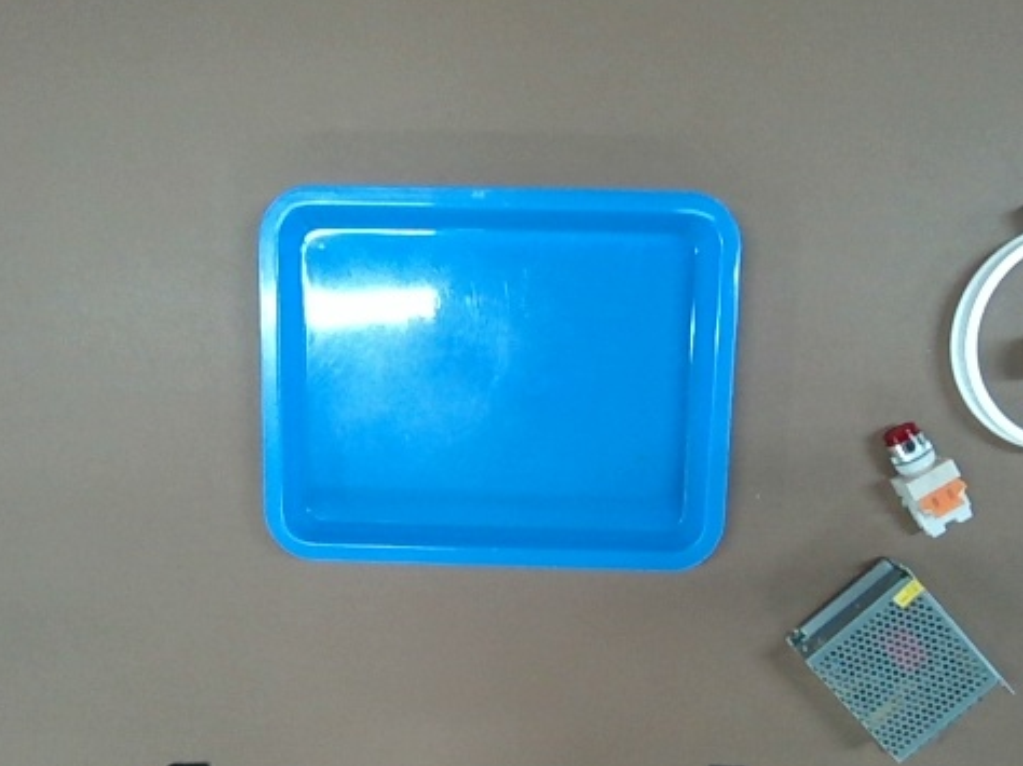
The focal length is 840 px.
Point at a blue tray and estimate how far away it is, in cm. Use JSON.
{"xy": [497, 367], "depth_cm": 61.4}
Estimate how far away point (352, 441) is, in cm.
62.4
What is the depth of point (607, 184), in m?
0.594
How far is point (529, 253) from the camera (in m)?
0.601
